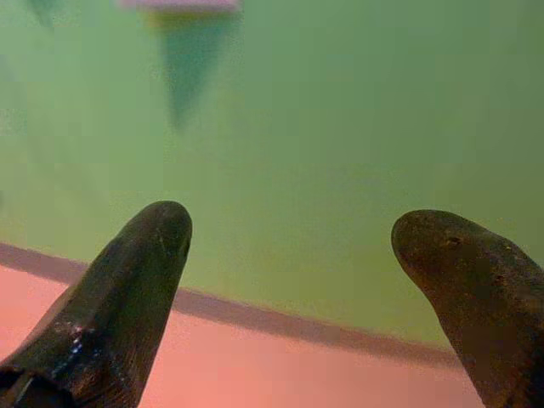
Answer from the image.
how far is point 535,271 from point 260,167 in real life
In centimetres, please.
14 centimetres
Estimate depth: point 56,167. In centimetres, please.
24 centimetres
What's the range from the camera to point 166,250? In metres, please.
0.08 metres
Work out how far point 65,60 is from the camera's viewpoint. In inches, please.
7 inches
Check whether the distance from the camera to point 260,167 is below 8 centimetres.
Nope
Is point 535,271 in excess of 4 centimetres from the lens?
Yep
